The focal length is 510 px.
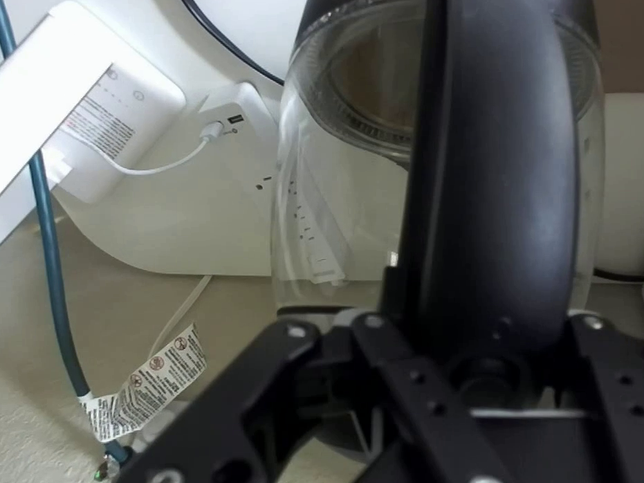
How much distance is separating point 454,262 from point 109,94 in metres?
0.39

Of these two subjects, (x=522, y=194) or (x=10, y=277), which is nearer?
(x=522, y=194)

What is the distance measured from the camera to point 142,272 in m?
0.63

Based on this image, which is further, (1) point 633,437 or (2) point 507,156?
(2) point 507,156

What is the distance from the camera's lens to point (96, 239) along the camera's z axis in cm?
59.8

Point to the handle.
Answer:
(499,159)

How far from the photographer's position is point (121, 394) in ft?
1.31

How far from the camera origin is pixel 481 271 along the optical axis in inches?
4.39

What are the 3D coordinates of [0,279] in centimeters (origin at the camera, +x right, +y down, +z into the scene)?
(-39.7, 4.7, 66.0)

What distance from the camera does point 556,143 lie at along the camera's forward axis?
111 mm

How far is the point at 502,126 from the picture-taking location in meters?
0.11

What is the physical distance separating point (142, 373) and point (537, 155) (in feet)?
1.31

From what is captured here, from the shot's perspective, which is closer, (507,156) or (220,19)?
(507,156)

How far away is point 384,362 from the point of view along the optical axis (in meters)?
0.10

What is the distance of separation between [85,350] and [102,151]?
22.4cm

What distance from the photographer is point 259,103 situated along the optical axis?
38.7 centimetres

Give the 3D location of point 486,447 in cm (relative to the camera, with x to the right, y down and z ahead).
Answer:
(2.5, 3.1, 7.4)

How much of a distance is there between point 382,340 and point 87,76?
0.22 m
